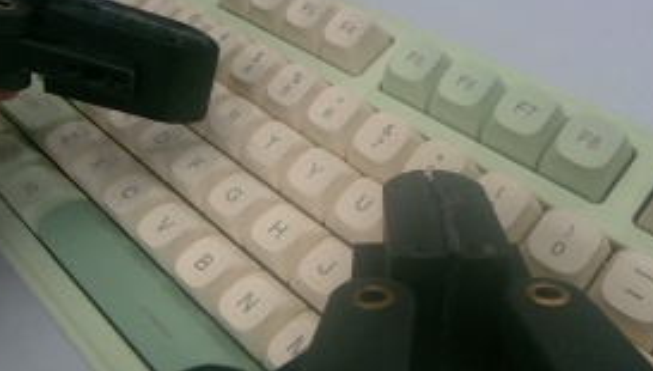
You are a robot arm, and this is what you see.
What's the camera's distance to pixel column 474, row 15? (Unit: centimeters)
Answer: 22.3 cm.
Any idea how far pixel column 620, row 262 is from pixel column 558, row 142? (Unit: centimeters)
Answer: 3.5 cm.
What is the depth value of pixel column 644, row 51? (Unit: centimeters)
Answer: 18.9 cm.
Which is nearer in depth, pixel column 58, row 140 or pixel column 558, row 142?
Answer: Pixel column 558, row 142.
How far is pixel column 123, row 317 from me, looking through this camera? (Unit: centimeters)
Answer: 14.1 cm.
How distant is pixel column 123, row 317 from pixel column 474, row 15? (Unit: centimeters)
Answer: 17.9 cm.
